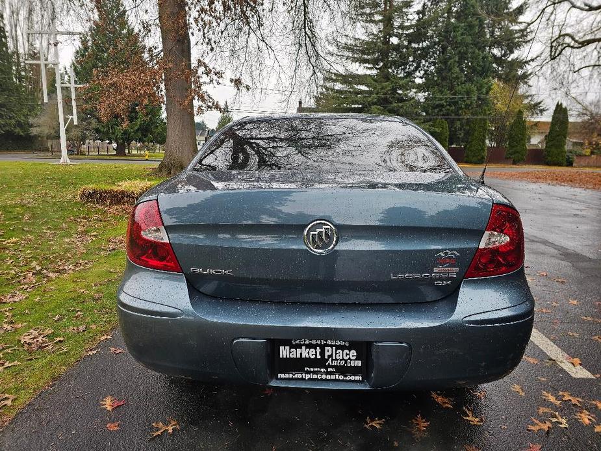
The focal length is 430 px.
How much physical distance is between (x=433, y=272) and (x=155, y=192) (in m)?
1.29

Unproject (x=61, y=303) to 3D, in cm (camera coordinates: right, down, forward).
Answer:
(-219, 71, 395)

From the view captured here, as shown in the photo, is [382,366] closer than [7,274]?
Yes

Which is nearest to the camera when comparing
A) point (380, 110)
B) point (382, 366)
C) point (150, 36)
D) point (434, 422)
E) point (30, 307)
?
point (382, 366)

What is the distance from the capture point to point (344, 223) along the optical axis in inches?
67.4

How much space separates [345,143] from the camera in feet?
9.01

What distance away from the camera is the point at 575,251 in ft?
20.5

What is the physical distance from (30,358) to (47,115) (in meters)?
47.3

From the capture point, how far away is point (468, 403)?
2377 millimetres

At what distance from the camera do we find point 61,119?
69.5 feet

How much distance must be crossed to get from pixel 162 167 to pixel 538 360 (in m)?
11.8

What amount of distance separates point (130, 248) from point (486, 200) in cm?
162

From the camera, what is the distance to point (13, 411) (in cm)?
229

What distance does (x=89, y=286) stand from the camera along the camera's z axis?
14.5 ft

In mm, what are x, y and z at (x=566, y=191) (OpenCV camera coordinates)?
(10197, -1309, 16547)

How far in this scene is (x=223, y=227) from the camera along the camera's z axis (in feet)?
5.85

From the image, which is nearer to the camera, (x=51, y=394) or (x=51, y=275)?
(x=51, y=394)

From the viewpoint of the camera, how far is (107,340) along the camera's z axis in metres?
3.20

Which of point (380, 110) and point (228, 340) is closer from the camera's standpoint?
point (228, 340)

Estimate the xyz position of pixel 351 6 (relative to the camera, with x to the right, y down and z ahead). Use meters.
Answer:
(1.35, -5.82, 11.45)

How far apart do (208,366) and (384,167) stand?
55.8 inches

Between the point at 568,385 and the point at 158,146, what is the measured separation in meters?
72.1

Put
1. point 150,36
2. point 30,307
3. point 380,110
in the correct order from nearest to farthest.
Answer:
point 30,307 < point 150,36 < point 380,110
